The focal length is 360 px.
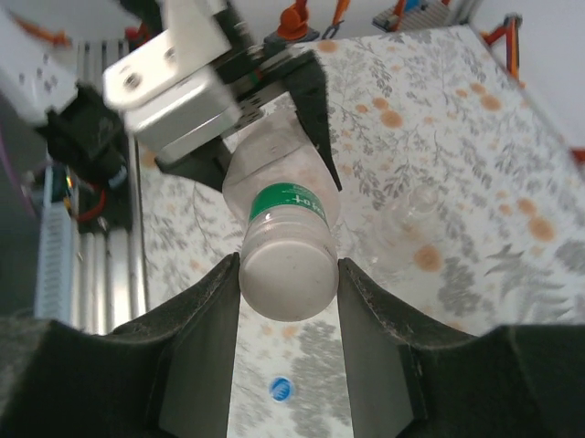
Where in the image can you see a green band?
[288, 200]

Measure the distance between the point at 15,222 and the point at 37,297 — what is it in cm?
12.4

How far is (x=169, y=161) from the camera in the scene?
15.9cm

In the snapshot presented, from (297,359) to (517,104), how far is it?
616mm

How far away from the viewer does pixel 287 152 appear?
0.201m

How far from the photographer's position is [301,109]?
21.1 centimetres

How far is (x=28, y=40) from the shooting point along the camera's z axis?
1.200ft

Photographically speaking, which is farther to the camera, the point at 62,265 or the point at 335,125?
the point at 335,125

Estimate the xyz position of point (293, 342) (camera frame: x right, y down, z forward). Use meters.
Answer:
(-0.001, 0.154, 0.441)

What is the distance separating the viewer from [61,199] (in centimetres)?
51.7

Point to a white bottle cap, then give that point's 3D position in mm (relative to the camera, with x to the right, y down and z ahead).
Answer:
(288, 278), at (-2, 23, 136)

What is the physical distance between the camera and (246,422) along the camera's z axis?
39.7 centimetres

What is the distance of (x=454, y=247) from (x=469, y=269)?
36 millimetres

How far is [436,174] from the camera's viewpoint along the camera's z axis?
579 millimetres

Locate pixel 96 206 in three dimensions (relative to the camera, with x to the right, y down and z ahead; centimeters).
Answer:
(-27.7, -1.5, 50.0)

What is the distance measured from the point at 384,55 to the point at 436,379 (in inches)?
30.26

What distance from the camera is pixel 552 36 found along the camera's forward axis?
2.124 ft

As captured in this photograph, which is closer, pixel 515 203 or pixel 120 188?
pixel 120 188
